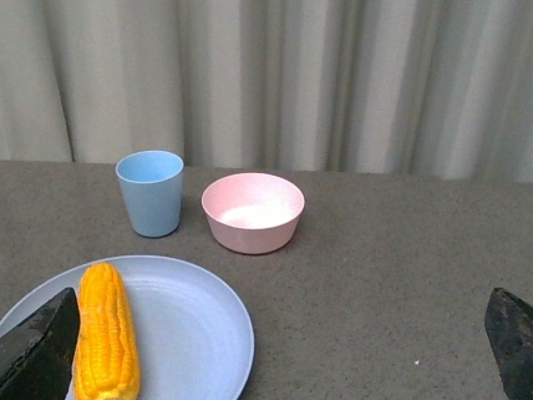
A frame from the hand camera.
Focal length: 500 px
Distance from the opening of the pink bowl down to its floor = 1.5 inches
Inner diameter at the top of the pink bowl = 4.8 inches
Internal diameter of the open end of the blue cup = 2.9 inches
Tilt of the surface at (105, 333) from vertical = 82°
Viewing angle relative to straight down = 59°
